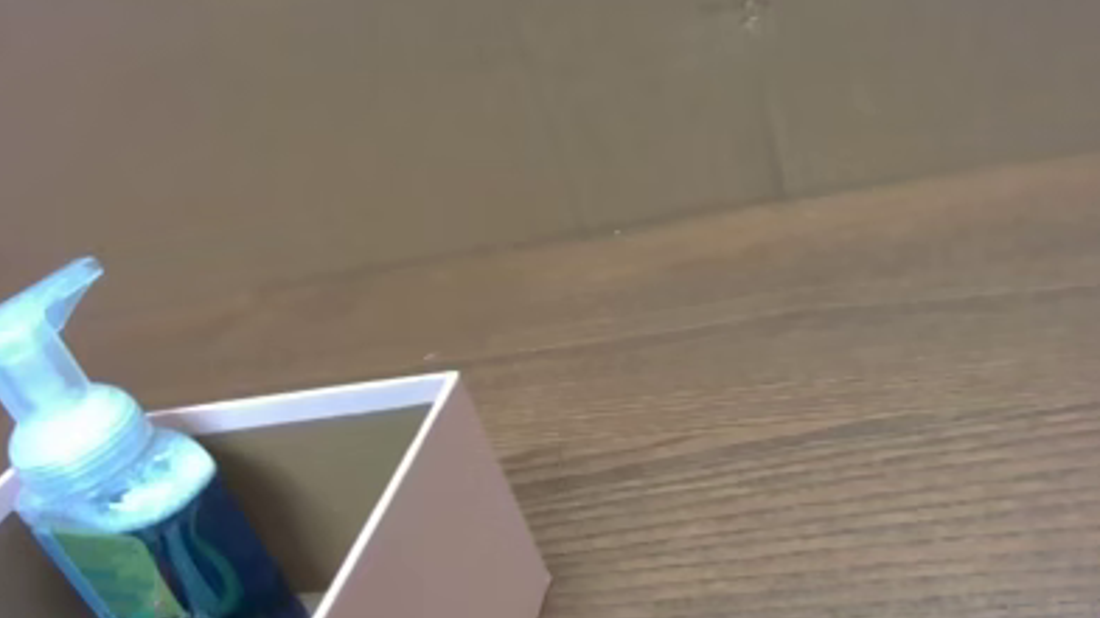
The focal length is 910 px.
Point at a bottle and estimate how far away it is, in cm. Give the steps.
Position in the image: (127, 507)
Edges: (40, 543), (199, 448)
Span in pixels = √((199 − 40)² + (543 − 448)²) = 185 px
Real span ≈ 6.6 cm
Depth = focal length × real span ÷ span in pixels = 910 × 6.6 ÷ 185 = 32.5 cm
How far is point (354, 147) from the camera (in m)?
0.675
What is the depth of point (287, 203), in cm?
71.3
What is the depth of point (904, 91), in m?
0.582
